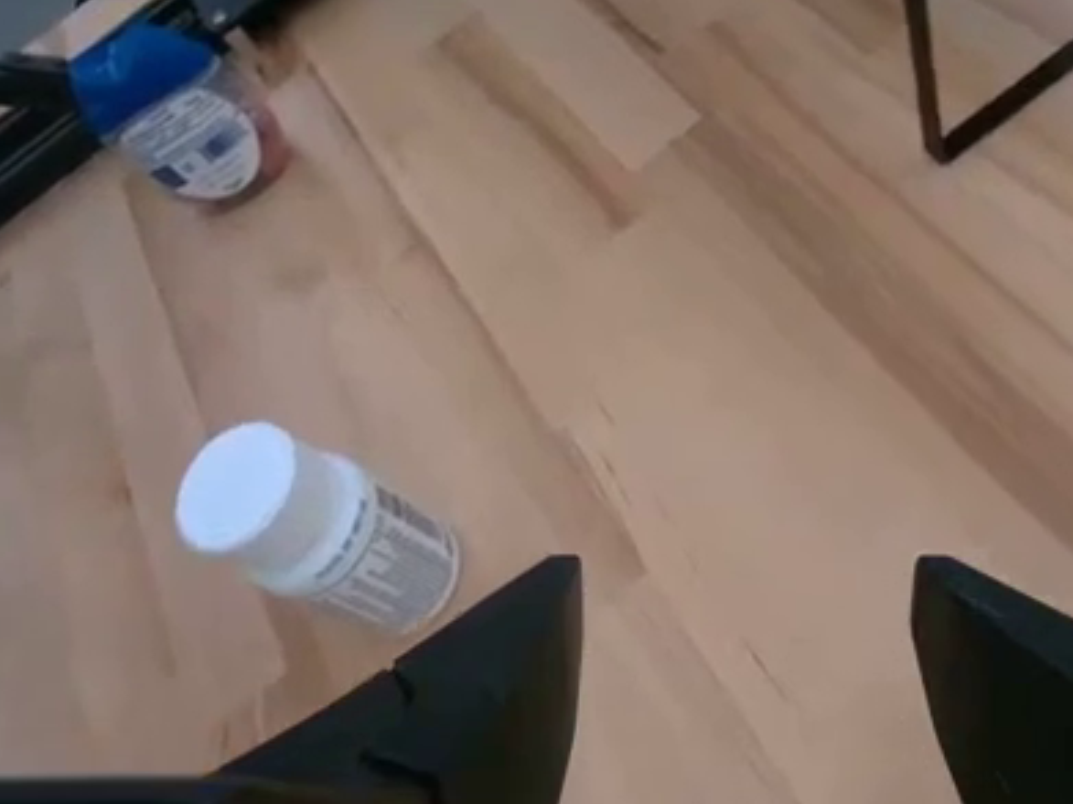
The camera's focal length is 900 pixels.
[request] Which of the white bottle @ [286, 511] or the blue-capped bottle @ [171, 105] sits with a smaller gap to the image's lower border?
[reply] the white bottle
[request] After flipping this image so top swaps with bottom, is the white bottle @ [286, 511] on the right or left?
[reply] left
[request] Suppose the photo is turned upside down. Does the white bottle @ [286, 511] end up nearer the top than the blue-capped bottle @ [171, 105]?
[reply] yes
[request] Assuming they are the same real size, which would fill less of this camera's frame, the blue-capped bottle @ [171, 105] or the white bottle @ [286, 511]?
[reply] the blue-capped bottle
